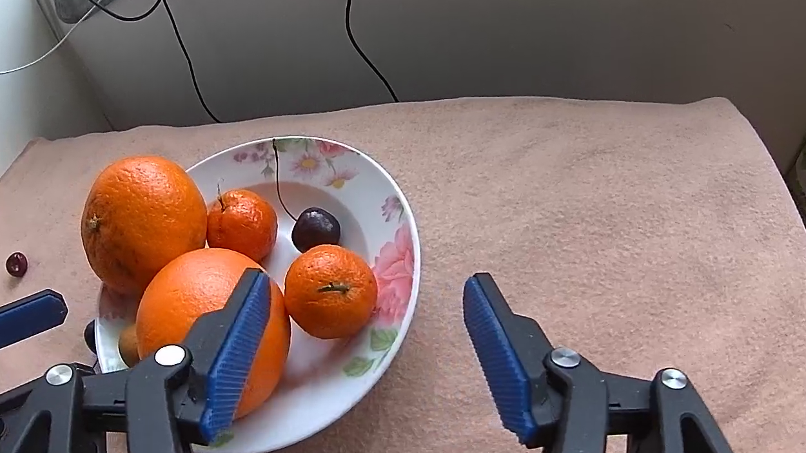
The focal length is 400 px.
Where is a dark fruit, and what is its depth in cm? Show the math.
Pixel: (315, 228)
Edge pixels: (291, 233), (338, 222)
Span in the image = √((338 − 291)² + (233 − 222)²) = 48 px
True span ≈ 2.5 cm
Distance = focal length × true span ÷ span in the image = 400 × 2.5 ÷ 48 = 20.8 cm
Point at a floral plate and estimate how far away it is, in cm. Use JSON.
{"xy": [329, 377], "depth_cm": 14.2}
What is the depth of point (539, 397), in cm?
6.6
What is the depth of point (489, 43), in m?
0.37
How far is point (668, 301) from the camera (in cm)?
14.1
